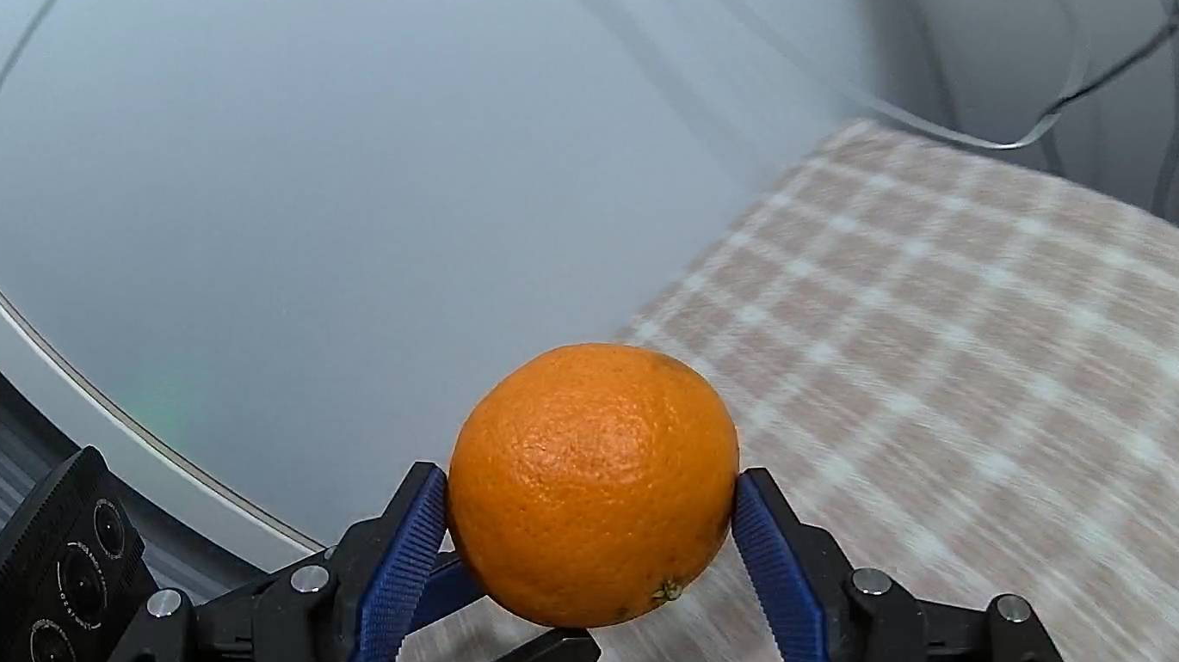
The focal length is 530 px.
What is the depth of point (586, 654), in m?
0.108
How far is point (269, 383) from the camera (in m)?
0.260
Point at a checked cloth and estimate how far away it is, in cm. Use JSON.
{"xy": [966, 398], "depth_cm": 16.0}
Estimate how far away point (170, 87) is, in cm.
17.9
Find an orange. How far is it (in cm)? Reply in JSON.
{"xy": [594, 528], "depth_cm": 9.2}
